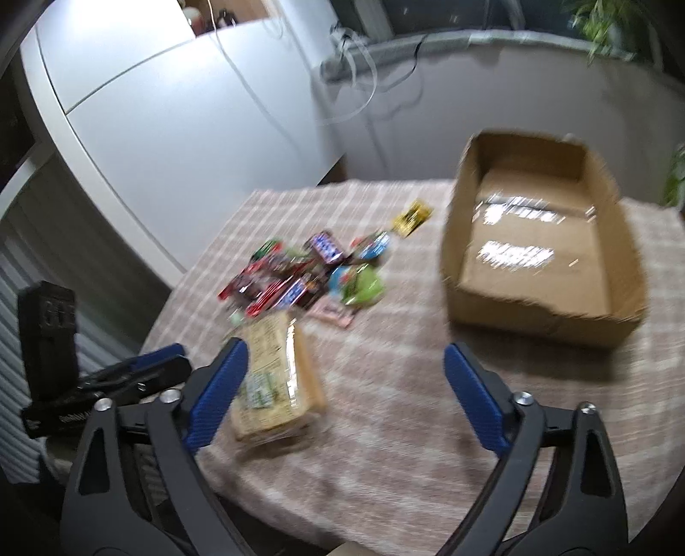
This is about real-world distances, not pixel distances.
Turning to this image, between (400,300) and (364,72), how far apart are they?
2.065ft

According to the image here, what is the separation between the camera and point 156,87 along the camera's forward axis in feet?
0.950

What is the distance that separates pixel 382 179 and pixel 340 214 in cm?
53.5

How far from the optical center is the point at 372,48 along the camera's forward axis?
49.2 centimetres

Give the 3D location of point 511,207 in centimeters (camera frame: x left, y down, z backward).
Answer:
(-19.0, -7.2, -25.1)

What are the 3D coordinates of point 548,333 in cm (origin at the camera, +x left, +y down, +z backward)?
(-14.3, 4.4, -13.9)

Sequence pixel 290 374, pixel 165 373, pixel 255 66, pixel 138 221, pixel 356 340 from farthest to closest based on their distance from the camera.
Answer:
pixel 255 66 → pixel 138 221 → pixel 356 340 → pixel 290 374 → pixel 165 373

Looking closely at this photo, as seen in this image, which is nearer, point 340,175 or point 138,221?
point 138,221

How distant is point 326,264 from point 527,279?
198mm

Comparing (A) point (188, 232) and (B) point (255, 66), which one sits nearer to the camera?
(A) point (188, 232)

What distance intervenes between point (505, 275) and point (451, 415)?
0.426 ft

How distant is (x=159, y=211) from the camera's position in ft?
1.191

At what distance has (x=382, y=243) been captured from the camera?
267mm

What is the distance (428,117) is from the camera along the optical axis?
1.938ft

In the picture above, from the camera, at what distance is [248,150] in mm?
505

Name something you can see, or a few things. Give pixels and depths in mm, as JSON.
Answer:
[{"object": "white cabinet", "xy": [192, 128], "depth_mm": 380}]

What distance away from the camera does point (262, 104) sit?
0.504 meters

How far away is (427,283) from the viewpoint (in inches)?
9.25
